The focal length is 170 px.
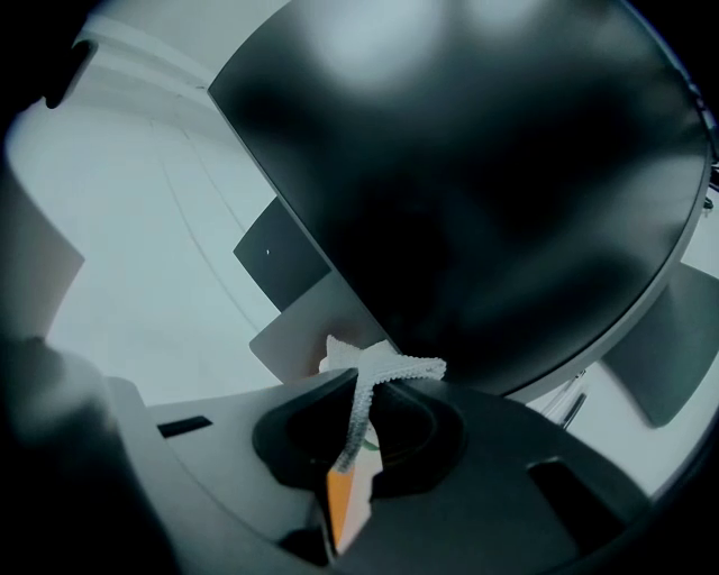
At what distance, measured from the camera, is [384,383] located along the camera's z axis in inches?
3.03

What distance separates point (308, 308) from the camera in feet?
0.800

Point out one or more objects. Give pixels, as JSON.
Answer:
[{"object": "thin white cloth", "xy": [404, 365]}, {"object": "monitor", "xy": [483, 192]}]

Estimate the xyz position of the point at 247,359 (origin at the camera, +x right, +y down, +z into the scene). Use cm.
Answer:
(-40.3, 25.9, 50.2)

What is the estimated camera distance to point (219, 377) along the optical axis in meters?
0.392

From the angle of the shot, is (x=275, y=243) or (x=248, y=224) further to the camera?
(x=248, y=224)

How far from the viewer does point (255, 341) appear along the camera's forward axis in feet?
0.963

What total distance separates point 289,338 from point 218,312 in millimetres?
458

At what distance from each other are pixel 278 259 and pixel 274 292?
83mm

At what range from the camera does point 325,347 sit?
26.0cm

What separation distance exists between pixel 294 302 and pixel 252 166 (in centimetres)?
171.6

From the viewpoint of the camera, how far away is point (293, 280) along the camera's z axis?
1.224 feet

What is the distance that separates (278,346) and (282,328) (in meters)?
0.045

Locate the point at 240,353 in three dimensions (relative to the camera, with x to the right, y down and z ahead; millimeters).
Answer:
(-425, 234, 497)

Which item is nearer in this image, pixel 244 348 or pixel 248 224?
pixel 244 348

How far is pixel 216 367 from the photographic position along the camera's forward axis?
1.312 feet

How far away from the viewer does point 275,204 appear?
32.8 cm

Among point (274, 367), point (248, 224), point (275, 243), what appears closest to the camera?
point (274, 367)
